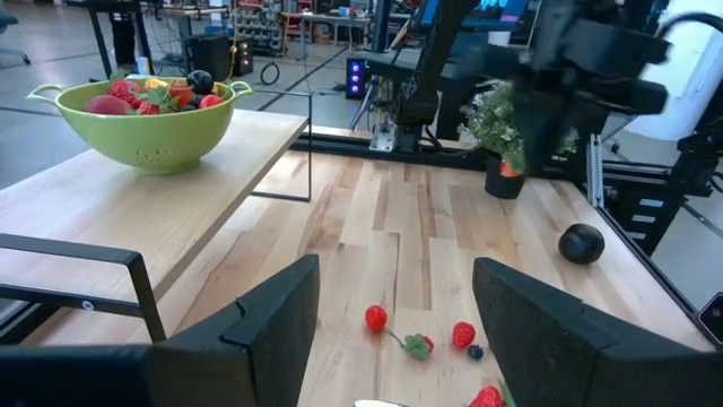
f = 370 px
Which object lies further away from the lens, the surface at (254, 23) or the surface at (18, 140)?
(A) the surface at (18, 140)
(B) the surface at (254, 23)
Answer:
B
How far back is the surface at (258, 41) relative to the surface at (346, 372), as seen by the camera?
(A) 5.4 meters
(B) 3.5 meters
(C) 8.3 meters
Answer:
B
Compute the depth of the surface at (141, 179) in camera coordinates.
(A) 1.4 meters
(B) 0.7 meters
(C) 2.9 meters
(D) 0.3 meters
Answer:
D
